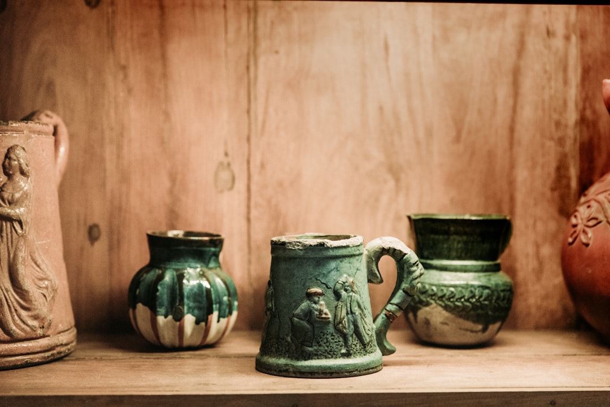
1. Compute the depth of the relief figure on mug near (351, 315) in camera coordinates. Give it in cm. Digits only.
88
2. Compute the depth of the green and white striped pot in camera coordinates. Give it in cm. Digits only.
94
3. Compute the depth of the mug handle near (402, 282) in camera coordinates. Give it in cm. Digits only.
92
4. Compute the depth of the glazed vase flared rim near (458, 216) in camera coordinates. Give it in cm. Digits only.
102
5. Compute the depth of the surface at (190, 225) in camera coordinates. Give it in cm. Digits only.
105
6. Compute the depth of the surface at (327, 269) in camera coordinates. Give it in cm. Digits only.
88
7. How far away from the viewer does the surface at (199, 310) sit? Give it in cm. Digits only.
94
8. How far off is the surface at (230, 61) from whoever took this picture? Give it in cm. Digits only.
105
